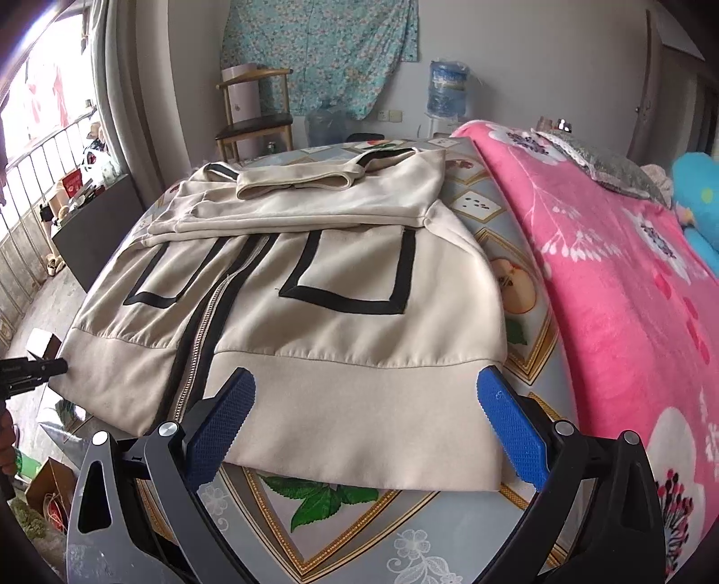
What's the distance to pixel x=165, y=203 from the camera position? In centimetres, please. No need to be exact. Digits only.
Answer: 45
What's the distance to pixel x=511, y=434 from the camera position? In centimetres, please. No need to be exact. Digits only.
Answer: 8
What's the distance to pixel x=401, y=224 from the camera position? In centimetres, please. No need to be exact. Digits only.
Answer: 31
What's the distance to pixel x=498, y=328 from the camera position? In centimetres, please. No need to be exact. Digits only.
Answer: 20
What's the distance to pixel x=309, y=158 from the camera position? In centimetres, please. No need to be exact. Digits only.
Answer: 52
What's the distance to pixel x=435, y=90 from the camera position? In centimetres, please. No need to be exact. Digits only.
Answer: 138
